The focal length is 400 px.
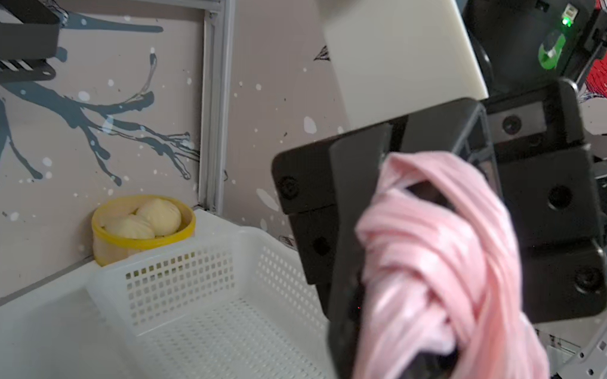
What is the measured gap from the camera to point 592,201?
0.354 feet

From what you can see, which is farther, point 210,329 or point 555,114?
point 210,329

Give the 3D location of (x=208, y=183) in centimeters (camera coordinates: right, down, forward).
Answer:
(-21.8, -1.0, 100.4)

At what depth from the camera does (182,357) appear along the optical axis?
0.573m

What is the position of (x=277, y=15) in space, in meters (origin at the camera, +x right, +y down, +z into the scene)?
(-0.043, -0.311, 0.810)

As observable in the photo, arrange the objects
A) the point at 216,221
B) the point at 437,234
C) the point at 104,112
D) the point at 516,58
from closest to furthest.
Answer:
1. the point at 437,234
2. the point at 516,58
3. the point at 104,112
4. the point at 216,221

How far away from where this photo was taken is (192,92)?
91.8cm

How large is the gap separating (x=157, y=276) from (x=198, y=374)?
0.469 feet

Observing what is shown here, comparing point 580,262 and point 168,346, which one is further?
point 168,346

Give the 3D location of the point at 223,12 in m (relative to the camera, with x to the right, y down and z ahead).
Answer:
(-0.149, -0.324, 0.845)

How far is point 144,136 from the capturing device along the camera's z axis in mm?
850

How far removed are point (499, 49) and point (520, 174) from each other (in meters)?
0.089

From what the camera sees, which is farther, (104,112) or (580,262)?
(104,112)

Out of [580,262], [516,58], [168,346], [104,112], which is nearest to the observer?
[580,262]

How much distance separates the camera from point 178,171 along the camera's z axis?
0.952 meters

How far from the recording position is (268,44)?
839 millimetres

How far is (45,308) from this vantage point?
2.069ft

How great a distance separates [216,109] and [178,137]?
98mm

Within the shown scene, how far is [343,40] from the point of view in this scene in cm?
12.9

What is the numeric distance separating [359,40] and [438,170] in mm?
65

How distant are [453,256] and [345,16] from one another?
0.088 meters

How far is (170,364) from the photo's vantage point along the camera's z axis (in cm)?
55.9

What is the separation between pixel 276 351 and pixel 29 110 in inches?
19.26
